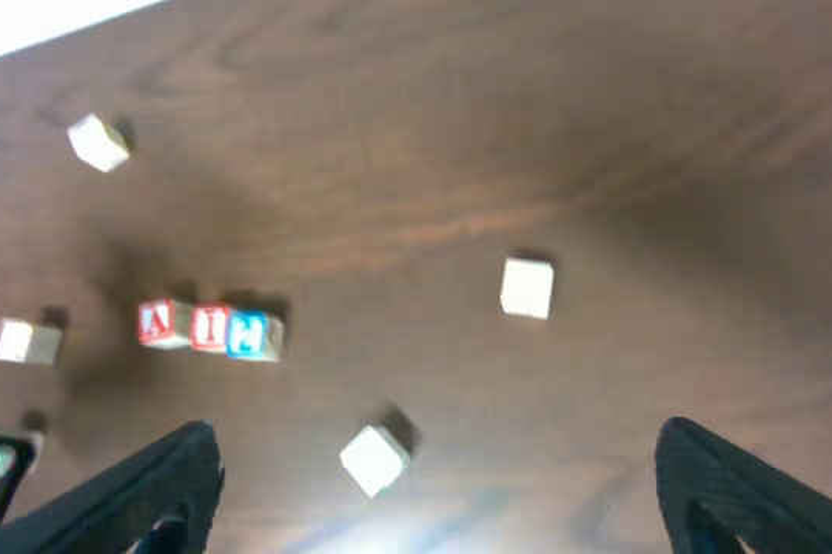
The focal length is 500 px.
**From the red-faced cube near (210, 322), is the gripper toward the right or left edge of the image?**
right

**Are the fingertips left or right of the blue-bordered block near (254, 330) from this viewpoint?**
right

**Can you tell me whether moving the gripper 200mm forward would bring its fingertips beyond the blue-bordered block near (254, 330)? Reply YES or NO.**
NO

